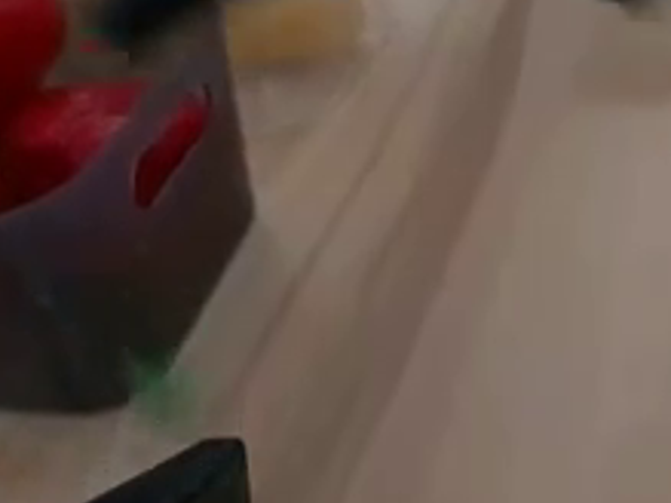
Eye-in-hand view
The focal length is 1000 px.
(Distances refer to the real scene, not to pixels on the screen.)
**Question:** Give an estimate of the distance between point (286, 246) and point (139, 182).
**Answer:** 7.9 centimetres

**Question:** From the camera, how far is point (409, 164)?
**Answer:** 40.5 centimetres

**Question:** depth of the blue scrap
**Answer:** Blue scrap not visible

**Question:** Work out how far the small green scrap is from the camera's viewpoint.
**Answer:** 33.2 centimetres

